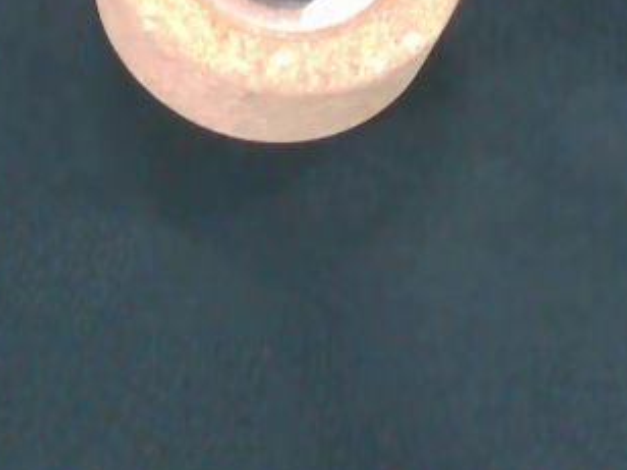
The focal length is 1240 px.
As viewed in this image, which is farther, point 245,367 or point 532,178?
point 532,178

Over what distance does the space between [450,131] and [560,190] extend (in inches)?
1.14

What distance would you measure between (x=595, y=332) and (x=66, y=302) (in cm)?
11.4

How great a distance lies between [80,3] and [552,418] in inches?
5.41

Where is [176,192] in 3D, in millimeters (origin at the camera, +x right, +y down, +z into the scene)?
(-29, -9, 268)

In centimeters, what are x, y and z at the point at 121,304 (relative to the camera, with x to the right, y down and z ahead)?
(-3.9, 1.4, 25.9)

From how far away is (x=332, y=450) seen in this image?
0.258 meters

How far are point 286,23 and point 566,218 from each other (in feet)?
0.268

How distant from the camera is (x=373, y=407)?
262mm

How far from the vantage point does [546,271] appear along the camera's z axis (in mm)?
278

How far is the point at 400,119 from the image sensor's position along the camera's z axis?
11.09 inches

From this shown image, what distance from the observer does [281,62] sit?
24.9 cm

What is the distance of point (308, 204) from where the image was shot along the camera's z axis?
272mm

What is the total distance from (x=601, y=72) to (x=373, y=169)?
0.064 meters

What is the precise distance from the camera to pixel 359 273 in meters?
0.270

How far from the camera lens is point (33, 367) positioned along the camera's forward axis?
0.830ft

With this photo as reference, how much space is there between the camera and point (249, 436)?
0.256 m

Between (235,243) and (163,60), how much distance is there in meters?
0.042

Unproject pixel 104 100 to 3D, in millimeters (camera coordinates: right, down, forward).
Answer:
(-45, -29, 271)

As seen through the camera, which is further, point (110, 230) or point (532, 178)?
point (532, 178)
